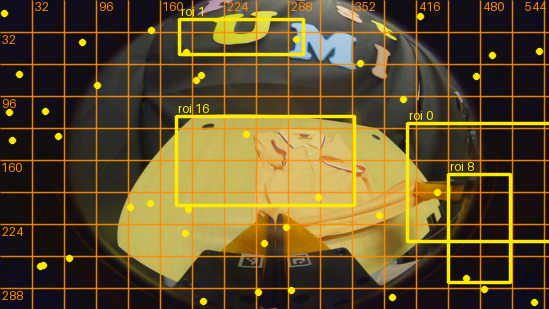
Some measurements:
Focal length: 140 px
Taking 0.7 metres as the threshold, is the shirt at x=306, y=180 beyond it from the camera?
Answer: no
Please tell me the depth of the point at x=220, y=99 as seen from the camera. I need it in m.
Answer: 0.651 metres
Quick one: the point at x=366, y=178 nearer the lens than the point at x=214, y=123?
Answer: yes
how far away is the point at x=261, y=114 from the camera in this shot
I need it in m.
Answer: 0.723 metres
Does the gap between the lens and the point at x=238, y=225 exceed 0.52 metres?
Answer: no
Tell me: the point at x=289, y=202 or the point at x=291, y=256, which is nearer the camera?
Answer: the point at x=291, y=256
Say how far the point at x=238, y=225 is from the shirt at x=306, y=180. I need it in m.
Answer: 0.214 metres
